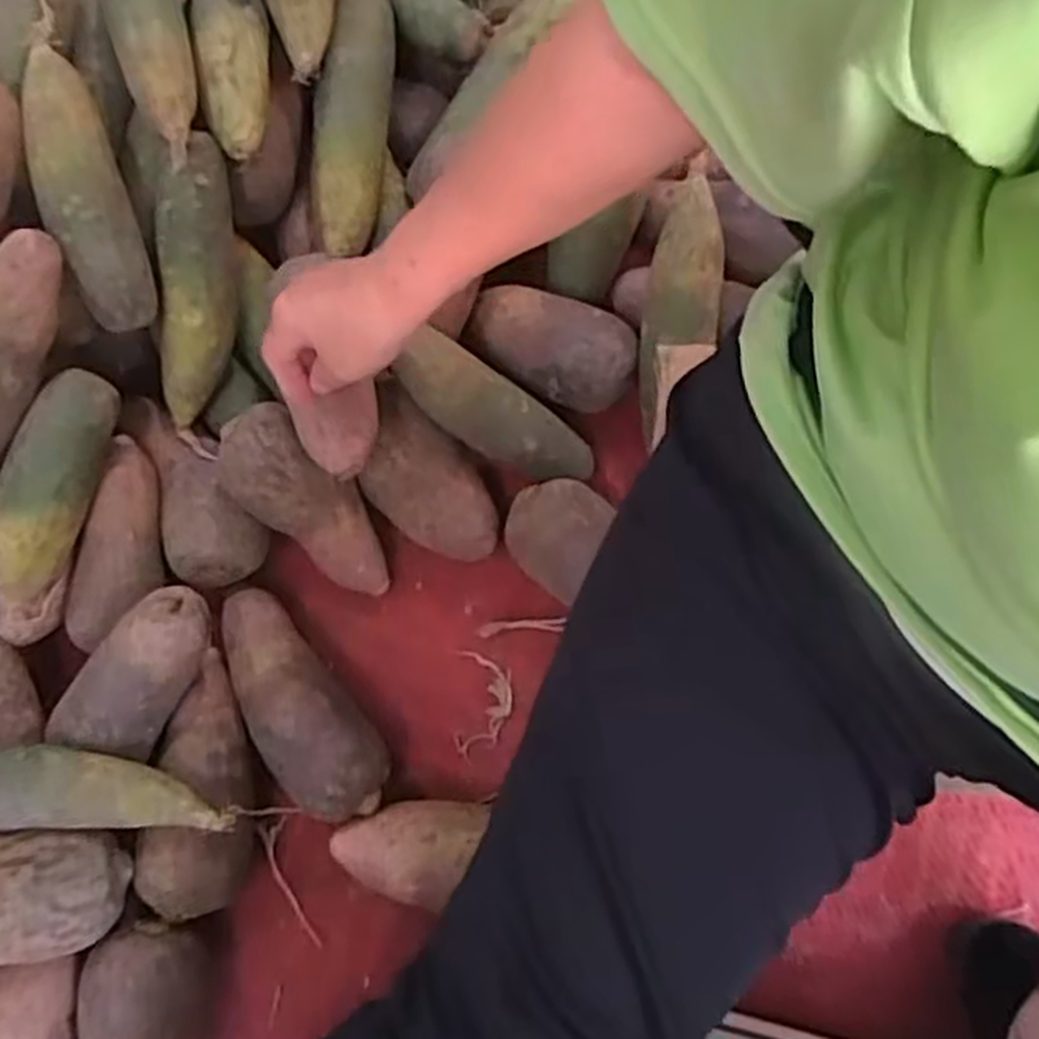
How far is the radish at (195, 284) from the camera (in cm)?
66.4
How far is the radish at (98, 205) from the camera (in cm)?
62.3
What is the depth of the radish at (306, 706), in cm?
66.1
